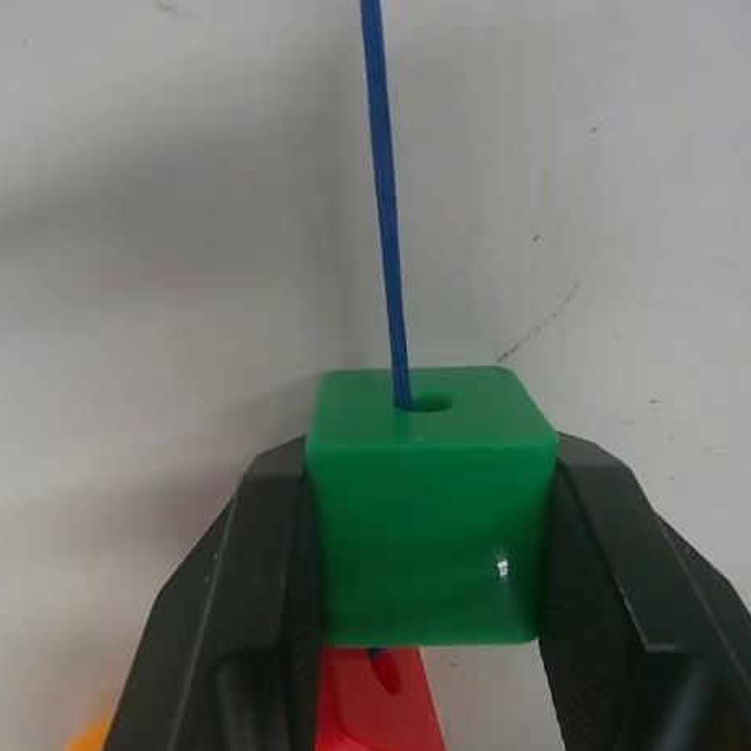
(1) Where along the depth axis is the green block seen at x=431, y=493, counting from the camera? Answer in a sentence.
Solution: I'd say 0.077 meters.
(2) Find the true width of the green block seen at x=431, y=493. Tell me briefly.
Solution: Somewhere near 0.027 meters.
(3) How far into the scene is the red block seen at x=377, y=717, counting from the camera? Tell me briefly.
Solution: Maybe 0.092 meters.
